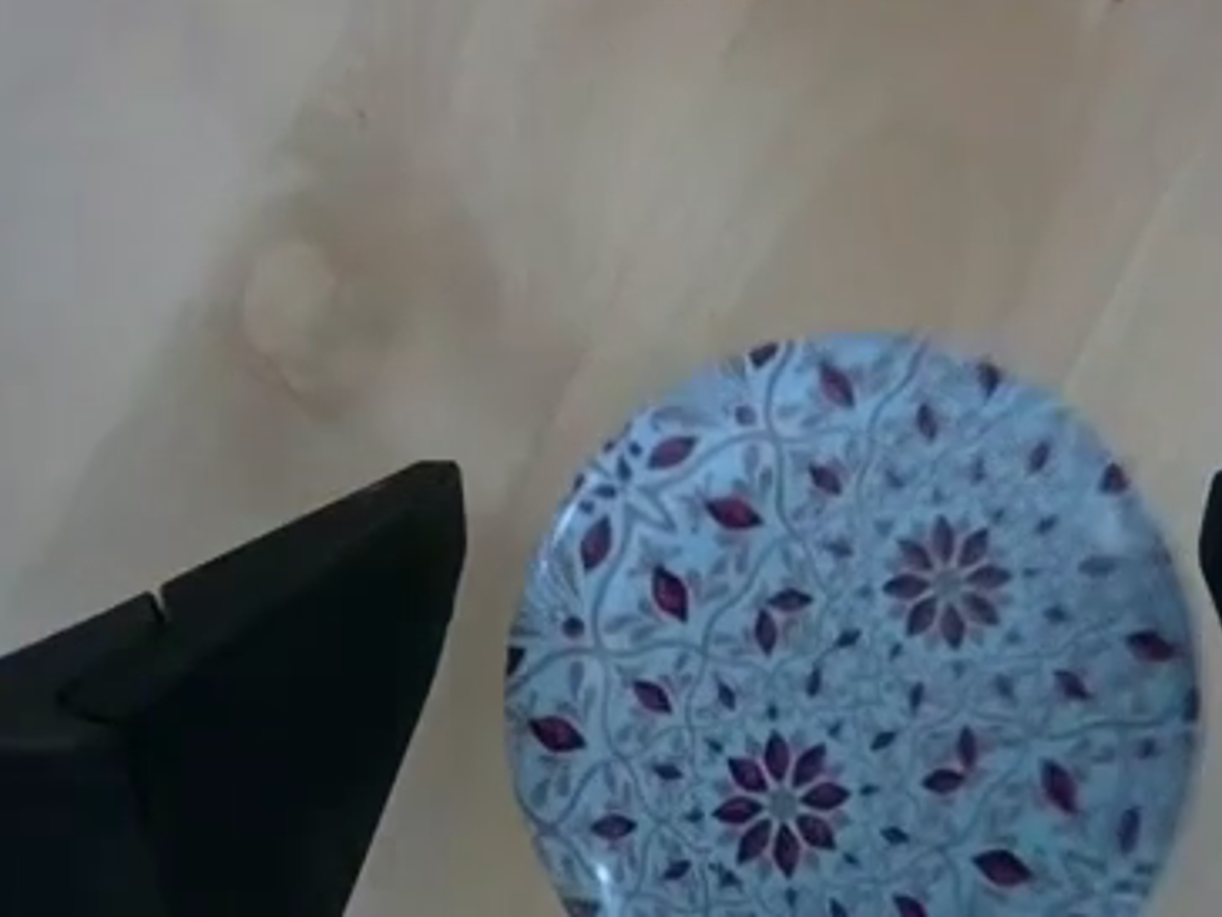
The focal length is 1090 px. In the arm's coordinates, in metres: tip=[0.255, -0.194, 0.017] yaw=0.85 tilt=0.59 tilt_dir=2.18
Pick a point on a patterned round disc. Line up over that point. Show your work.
Patterned round disc: at (857, 633)
Going straight down, the gripper lands at: (829, 512)
Gap right in the picture ≈ -0.002 m
Gap up in the picture ≈ -0.011 m
Picture right, in the arm's axes = (cos(yaw), sin(yaw)) = (cos(0.85), sin(0.85)) = (0.660, 0.751)
Picture up, in the arm's axes = (-sin(yaw), cos(yaw)) = (-0.751, 0.660)
Move = gap right × picture right + gap up × picture up = -0.002 × (0.660, 0.751) + (-0.011) × (-0.751, 0.660) = (0.007, -0.009) m
Goal = tip + move = (0.255, -0.194) + (0.007, -0.009) = (0.262, -0.203) m
Distance to move = √(0.007² + (-0.009)²) = 0.011 m
Lined up before the move (within 0.02 m)? 0.011 < 0.02, so yes
